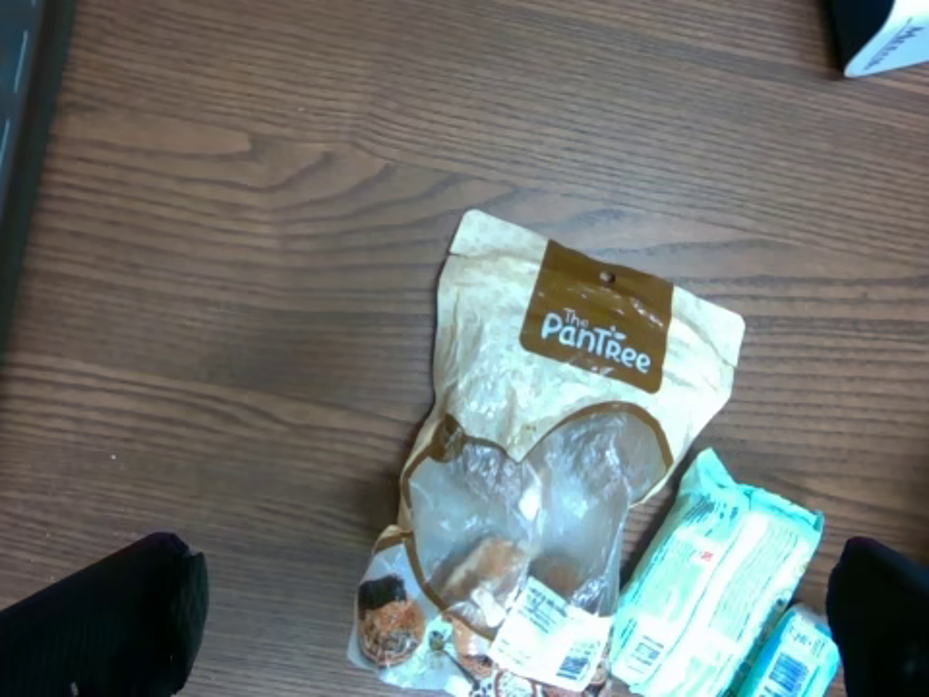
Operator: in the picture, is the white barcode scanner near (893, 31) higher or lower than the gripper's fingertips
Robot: The white barcode scanner near (893, 31) is higher in the picture.
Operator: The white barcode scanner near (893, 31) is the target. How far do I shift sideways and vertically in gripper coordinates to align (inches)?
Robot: Move the gripper 7.2 in right and 3.1 in up.
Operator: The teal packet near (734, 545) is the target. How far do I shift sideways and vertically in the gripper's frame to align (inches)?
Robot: To center the teal packet near (734, 545) on the tool axis, the gripper moves 4.5 in right and 5.6 in down.
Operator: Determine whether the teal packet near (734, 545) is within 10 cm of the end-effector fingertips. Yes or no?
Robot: No.
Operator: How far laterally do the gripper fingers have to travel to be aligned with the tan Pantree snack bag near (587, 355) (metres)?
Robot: 0.041 m right, roughly.
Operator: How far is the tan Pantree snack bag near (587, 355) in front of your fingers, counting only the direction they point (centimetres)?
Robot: 18.5 cm or so.
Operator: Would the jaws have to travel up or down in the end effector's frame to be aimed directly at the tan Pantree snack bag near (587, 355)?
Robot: It's down in the gripper's frame.
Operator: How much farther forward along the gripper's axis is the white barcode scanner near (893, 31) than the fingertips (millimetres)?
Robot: About 252 mm along the axis.
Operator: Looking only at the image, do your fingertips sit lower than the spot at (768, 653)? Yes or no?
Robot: No.
